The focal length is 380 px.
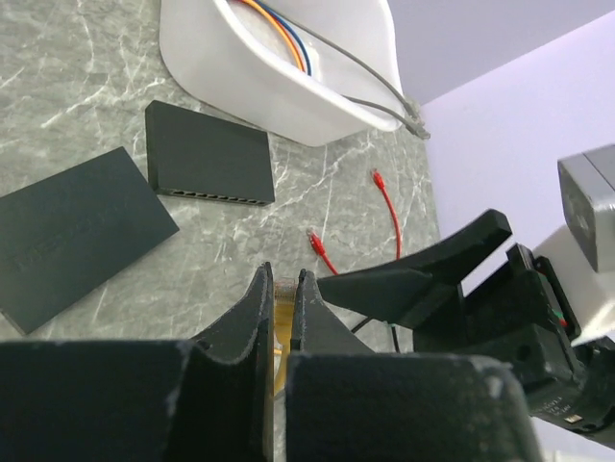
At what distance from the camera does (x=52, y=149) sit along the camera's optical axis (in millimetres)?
344

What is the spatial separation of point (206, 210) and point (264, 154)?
0.11 metres

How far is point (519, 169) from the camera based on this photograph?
80.7 cm

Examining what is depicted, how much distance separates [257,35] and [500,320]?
1.803ft

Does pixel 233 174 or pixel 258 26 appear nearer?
pixel 233 174

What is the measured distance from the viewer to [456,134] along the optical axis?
3.015ft

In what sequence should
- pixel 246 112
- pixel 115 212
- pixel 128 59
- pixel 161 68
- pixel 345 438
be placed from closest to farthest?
1. pixel 345 438
2. pixel 115 212
3. pixel 128 59
4. pixel 161 68
5. pixel 246 112

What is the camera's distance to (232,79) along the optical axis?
16.42 inches

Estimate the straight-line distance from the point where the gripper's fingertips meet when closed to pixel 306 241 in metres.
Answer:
0.41

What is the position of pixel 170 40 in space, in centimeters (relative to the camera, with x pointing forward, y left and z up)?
(41.8, 15.2, 21.6)

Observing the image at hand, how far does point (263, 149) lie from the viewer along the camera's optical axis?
50.3 cm

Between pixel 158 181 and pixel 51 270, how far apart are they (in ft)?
0.43

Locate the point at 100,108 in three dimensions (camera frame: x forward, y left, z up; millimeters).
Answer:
(384, 212, 129)

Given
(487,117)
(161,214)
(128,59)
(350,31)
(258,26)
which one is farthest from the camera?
(487,117)

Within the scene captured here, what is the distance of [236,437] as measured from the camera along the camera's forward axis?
5.5cm

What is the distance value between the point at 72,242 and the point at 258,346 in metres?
0.31

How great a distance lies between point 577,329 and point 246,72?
367 millimetres

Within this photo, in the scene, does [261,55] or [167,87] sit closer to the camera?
[261,55]

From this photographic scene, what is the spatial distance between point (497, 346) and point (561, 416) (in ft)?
0.22

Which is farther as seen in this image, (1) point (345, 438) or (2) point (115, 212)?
(2) point (115, 212)

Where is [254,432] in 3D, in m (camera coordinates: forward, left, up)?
(0.064, 0.009, -0.034)

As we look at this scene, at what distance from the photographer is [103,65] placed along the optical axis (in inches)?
15.61

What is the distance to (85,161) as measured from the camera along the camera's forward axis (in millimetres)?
363

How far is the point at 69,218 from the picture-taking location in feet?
1.05

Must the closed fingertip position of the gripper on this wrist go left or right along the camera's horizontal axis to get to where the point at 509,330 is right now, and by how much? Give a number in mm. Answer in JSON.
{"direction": "right", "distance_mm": 103}

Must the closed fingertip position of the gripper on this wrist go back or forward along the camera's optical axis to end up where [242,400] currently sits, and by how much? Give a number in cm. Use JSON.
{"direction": "back", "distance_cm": 9.9}

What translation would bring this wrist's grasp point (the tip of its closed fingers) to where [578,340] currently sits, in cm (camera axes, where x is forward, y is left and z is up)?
(1.6, -12.7, -3.0)
